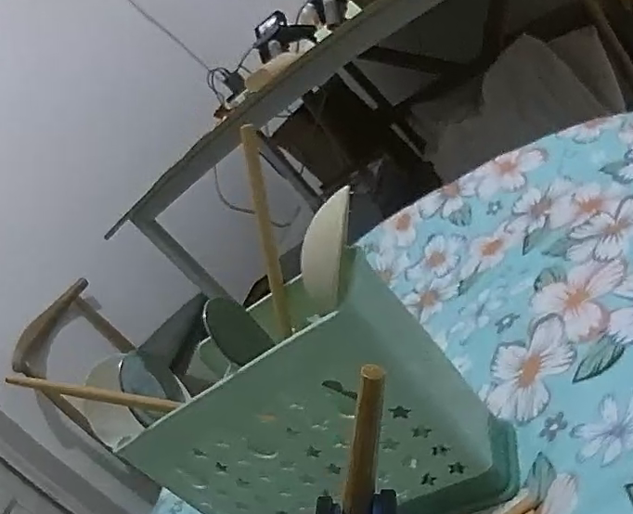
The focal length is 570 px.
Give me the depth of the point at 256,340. Roughly 0.3 m.
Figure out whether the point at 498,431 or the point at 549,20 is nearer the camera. The point at 498,431.
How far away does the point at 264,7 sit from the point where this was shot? Roughly 2.2 m.
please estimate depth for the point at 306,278 Roughly 0.2 m.
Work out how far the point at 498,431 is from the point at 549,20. Roughly 1.5 m.
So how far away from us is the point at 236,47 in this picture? Roughly 2.3 m.
